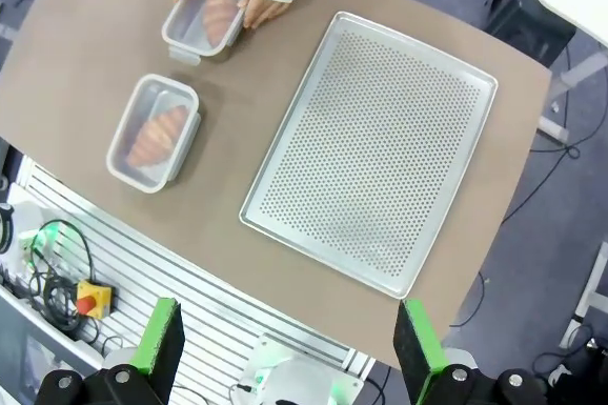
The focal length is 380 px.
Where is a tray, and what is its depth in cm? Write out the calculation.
Location: (372, 148)
Opposite edges: (286, 111), (455, 192)
Size in the image = √((455 − 286)² + (192 − 111)²) = 187 px
Physical size ≈ 31.0 cm
Depth = focal length × physical size ÷ size in the image = 380 × 31.0 ÷ 187 = 63.0 cm
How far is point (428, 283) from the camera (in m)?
0.588
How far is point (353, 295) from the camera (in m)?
0.609
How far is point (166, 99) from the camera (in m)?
0.668
